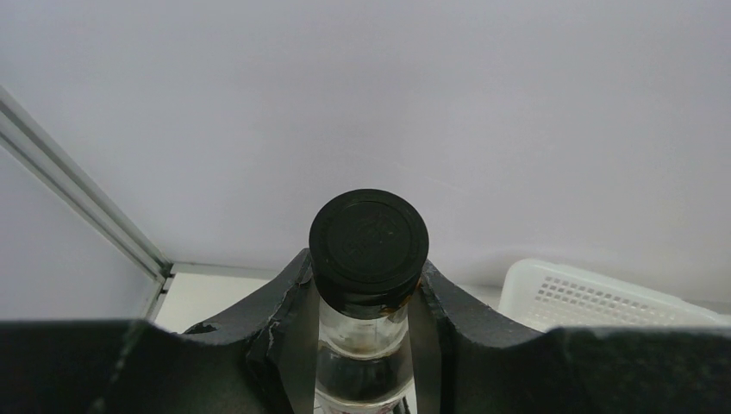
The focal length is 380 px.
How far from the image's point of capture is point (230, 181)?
461 millimetres

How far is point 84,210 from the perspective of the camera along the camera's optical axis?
1.656 feet

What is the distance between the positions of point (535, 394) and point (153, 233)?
0.653 m

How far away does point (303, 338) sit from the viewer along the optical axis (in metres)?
0.095

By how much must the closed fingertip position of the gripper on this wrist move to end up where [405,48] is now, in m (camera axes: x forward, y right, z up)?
(0.151, 0.030, 0.149)

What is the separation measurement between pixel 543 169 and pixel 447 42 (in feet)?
0.578

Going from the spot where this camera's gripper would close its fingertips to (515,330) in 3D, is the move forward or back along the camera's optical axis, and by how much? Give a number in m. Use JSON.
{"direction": "back", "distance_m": 0.080}

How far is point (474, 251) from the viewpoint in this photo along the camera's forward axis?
525mm

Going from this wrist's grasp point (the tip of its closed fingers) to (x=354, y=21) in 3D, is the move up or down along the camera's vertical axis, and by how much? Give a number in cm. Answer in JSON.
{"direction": "up", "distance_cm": 16.5}

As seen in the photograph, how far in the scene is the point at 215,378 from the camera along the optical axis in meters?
0.049

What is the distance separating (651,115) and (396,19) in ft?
0.773

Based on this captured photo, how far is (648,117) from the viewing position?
1.061ft

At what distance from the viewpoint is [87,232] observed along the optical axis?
0.524 meters

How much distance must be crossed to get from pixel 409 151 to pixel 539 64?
14.3 centimetres

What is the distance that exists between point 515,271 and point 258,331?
471mm

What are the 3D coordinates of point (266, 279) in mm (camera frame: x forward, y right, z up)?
(625, -173, -114)

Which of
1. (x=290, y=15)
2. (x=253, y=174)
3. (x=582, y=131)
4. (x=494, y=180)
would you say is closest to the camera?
(x=290, y=15)

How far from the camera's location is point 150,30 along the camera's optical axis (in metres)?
0.312

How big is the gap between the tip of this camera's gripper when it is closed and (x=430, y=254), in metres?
0.407

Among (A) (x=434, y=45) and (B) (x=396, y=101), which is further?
(B) (x=396, y=101)

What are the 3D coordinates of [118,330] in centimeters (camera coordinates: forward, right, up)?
(3.3, -2.2, -1.1)

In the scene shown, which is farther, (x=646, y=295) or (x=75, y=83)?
(x=646, y=295)

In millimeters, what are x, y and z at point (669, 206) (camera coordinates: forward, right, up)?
(409, 331, 6)

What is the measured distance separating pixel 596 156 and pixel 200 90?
39.0 centimetres

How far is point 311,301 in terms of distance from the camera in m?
0.106

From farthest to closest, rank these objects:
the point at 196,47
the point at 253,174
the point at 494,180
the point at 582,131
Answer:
the point at 253,174, the point at 494,180, the point at 582,131, the point at 196,47

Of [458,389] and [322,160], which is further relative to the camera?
[322,160]
